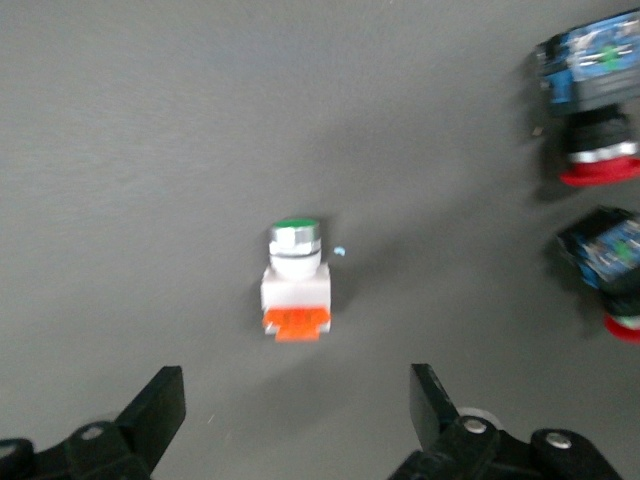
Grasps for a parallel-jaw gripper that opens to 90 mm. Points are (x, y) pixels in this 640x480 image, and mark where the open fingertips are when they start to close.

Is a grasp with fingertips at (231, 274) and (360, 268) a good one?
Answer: Yes

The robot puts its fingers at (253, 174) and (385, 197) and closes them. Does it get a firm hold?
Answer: No

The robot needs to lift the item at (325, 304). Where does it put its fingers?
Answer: [[246, 271], [346, 270]]

